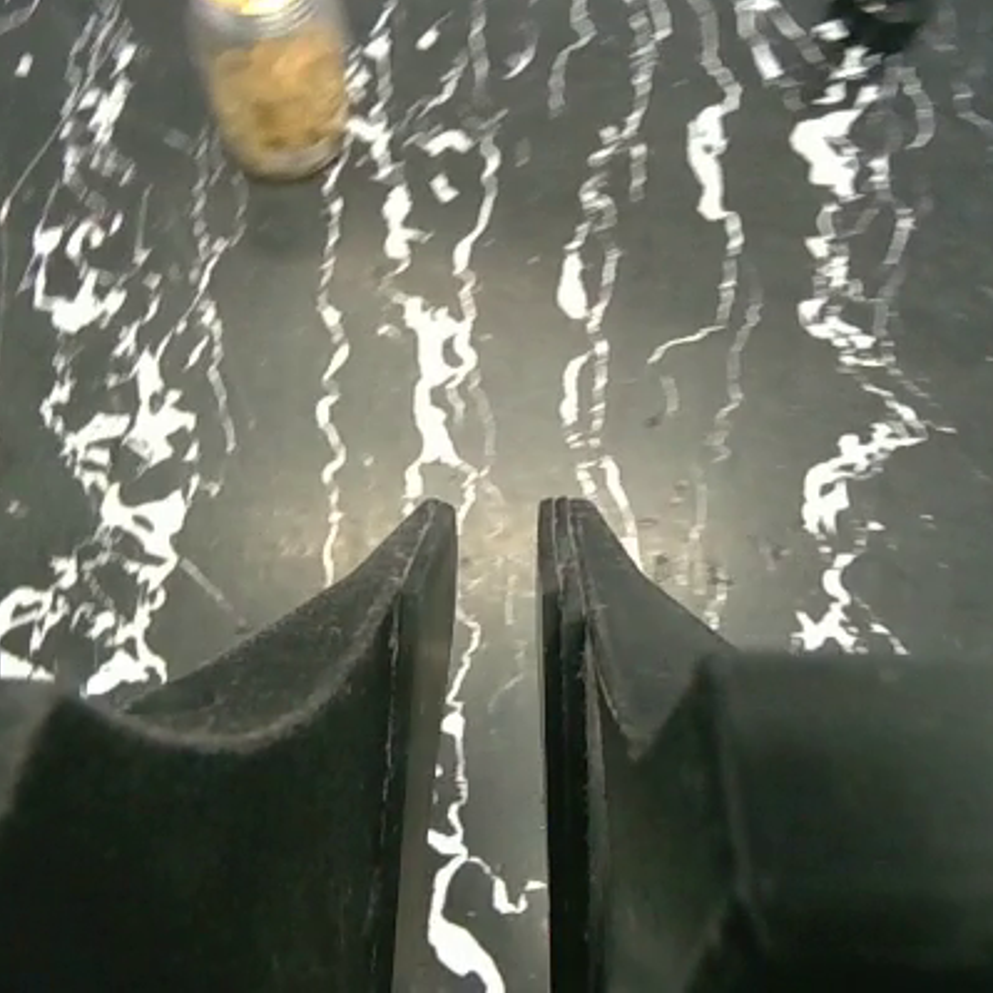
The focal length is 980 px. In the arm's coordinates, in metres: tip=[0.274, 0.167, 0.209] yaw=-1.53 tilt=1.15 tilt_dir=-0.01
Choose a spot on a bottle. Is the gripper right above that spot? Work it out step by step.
Bottle: at (262, 11)
Going straight down, the gripper lands at: (450, 602)
Offset right in the image ≈ -0.061 m
Offset up in the image ≈ 0.167 m
Image right, in the arm's axes = (cos(yaw), sin(yaw)) = (cos(-1.53), sin(-1.53)) = (0.041, -0.999)
Image up, in the arm's axes = (-sin(yaw), cos(yaw)) = (0.999, 0.041)
Move = offset right · image right + offset up · image up = -0.061 · (0.041, -0.999) + 0.167 · (0.999, 0.041) = (0.164, 0.068) m
Goal = tip + move = (0.274, 0.167) + (0.164, 0.068) = (0.438, 0.235) m
Length of the move = √(0.164² + 0.068²) = 0.178 m
Lined up (within 0.02 m)? 0.178 ≥ 0.02, so no
